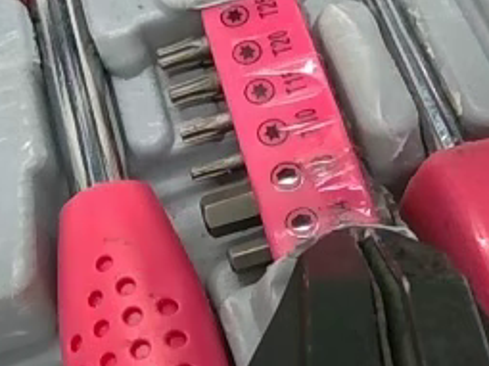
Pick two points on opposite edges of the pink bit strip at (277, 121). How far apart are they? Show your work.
True size: about 1.6 cm
Edge pixels: (237, 136), (336, 101)
Size in pixels = sqrt((336 - 237)^2 + (136 - 101)^2) = 105 px
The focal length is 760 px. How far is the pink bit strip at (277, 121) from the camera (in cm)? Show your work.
Distance = focal length * true size / size in pixels = 760 * 1.6 / 105 = 11.6 cm
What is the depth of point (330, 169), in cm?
11.0
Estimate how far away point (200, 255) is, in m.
0.113
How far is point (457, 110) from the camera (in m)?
0.118
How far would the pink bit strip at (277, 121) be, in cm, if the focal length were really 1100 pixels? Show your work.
Distance = focal length * true size / size in pixels = 1100 * 1.6 / 105 = 16.8 cm
